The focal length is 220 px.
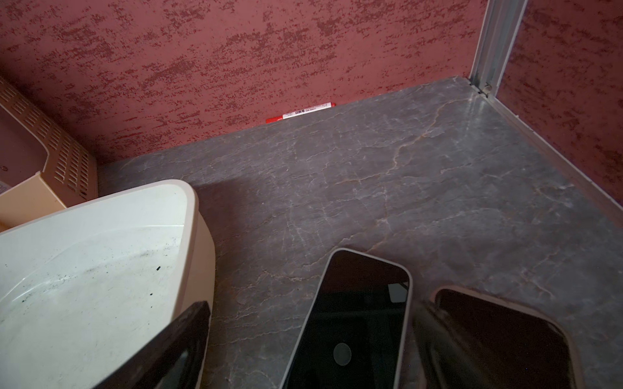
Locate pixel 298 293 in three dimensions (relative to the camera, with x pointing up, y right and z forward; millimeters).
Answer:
(-90, -9, 208)

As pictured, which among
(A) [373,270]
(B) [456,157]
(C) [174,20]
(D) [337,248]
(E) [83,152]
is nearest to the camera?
(A) [373,270]

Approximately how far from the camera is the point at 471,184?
237mm

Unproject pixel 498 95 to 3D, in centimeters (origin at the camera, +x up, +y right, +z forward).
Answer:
(14.5, 30.7, 35.0)

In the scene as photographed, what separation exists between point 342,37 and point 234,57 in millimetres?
186

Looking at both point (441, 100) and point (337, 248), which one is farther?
point (441, 100)

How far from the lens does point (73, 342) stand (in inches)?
9.35

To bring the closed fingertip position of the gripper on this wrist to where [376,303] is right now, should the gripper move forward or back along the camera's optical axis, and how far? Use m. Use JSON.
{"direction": "forward", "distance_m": 0.087}

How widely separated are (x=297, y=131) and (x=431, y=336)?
1.166 ft

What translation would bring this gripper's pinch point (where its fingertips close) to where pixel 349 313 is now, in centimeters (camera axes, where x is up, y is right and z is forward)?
(-4.4, 3.4, 8.8)

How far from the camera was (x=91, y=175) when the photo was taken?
1.438ft

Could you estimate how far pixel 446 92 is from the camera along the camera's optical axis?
35.7cm

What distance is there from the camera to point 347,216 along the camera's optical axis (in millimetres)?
252

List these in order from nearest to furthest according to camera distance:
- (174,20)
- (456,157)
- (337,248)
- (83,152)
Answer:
(337,248) < (456,157) < (174,20) < (83,152)

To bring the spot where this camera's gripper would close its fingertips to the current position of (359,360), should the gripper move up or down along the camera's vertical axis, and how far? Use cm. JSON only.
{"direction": "down", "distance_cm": 6.6}

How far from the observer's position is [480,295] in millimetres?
170

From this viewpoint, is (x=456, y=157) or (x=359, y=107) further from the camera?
(x=359, y=107)

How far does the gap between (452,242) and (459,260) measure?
0.67 inches

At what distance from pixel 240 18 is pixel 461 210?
0.396 meters

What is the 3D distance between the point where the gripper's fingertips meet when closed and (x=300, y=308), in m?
0.114

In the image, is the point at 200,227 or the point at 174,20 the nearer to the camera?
the point at 200,227

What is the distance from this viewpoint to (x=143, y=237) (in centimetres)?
27.9

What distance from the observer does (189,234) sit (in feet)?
0.606

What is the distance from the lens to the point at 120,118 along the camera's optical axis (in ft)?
1.492

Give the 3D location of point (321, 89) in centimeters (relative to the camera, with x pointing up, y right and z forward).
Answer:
(18.3, 2.6, 41.7)

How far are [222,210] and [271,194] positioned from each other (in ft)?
0.247

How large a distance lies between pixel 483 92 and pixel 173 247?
50.7 cm
